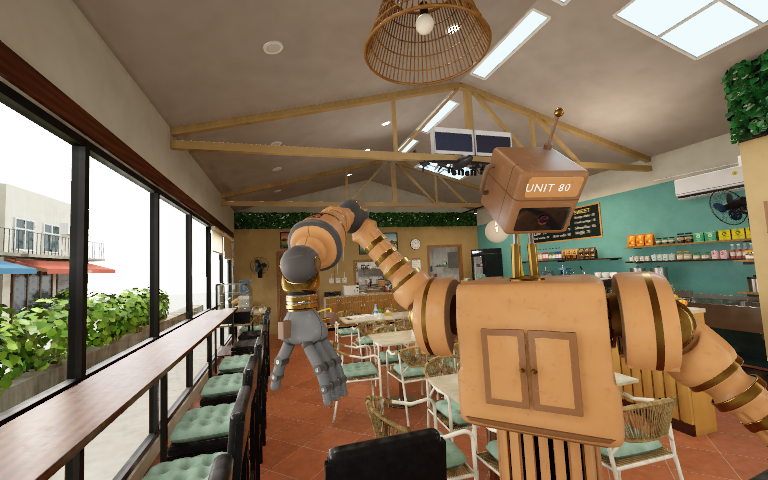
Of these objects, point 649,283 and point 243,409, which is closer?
point 649,283

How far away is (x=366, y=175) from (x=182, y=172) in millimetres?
5582

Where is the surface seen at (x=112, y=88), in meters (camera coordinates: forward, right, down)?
(2.406, -1.900, -1.060)

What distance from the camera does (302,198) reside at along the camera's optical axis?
9.34 m

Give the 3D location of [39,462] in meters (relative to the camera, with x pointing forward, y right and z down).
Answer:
(1.090, -1.092, 0.705)

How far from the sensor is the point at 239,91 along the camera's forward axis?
3387 millimetres

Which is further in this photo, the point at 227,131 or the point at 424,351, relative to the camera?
the point at 227,131

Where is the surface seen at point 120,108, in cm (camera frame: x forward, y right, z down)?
(252.2, -193.3, -96.5)

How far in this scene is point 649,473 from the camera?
249.1 centimetres

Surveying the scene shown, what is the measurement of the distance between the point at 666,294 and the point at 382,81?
4.02 meters

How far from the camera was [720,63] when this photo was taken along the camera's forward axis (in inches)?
143.78

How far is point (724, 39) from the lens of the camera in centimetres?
338.3

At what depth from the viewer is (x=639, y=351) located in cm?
63.3

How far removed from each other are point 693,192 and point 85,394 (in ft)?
22.82

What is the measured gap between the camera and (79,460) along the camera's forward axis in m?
1.95

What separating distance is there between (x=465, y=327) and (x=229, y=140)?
4.51 metres

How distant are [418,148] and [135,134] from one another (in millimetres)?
5280

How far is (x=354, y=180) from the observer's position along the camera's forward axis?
946.0cm

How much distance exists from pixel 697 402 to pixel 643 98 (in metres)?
3.57

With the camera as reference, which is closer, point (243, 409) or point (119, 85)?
point (243, 409)

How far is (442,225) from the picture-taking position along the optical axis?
1041.3 centimetres

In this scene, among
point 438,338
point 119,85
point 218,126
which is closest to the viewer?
point 438,338

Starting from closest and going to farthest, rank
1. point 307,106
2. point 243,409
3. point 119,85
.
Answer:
point 243,409
point 119,85
point 307,106
